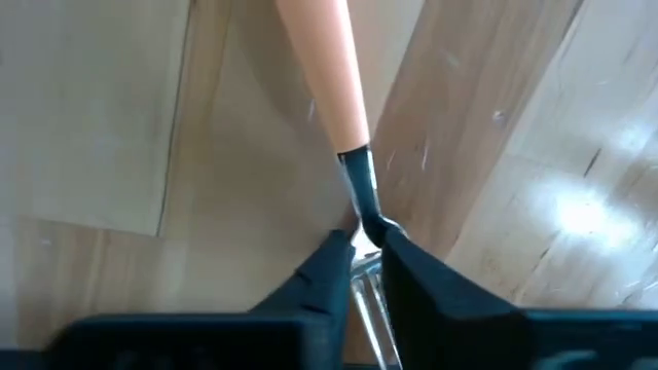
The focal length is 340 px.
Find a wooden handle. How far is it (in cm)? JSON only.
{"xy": [316, 19], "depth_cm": 6.8}
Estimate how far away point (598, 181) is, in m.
0.114
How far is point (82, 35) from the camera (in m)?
0.066
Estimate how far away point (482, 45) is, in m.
0.084
